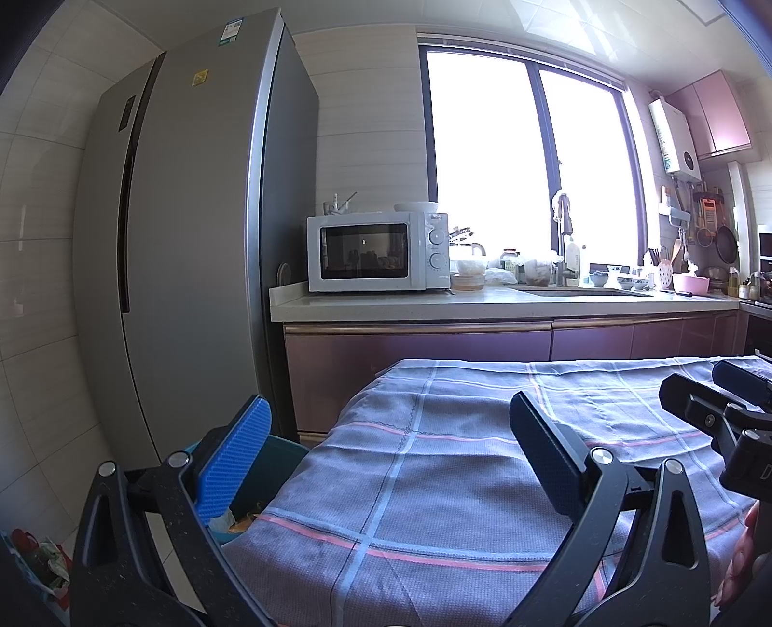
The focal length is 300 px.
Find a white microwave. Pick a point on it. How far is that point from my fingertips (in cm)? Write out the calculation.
Where the fingertips would meet: pixel (389, 390), depth ≈ 13.1 cm
White microwave: pixel (390, 251), depth ≈ 88.4 cm
Ahead = object depth - fingertip depth = 88.4 - 13.1 = 75.3 cm
Right of the fingertips ≈ 0.2 cm
Down from the fingertips ≈ -22.0 cm
Straight-line distance = sqrt(ahead^2 + right^2 + down^2) = sqrt(75.3^2 + 0.2^2 + (-22.0)^2) = 78.4 cm
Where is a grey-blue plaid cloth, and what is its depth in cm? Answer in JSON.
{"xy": [422, 517], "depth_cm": 18.3}
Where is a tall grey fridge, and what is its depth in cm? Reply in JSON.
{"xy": [197, 185], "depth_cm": 58.2}
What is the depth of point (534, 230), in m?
1.304
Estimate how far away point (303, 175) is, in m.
1.014
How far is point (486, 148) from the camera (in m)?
1.250
